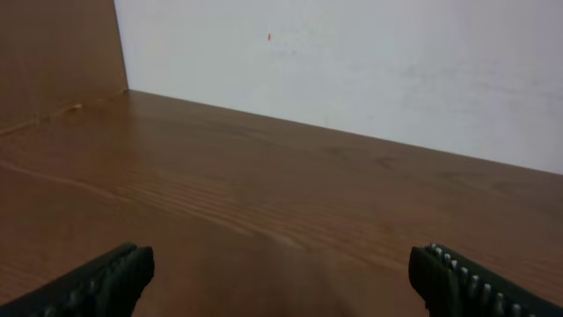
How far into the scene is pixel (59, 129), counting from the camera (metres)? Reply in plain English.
Pixel (59, 129) lies at roughly 0.506m from the camera.
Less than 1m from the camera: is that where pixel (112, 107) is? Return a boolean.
true
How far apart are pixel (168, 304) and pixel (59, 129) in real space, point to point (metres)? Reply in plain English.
The vector from pixel (168, 304) to pixel (59, 129) has a length of 0.431m.
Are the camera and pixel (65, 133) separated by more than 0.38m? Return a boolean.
true
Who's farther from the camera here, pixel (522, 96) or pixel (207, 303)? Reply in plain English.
When pixel (522, 96) and pixel (207, 303) are compared by camera distance, the farther is pixel (522, 96).
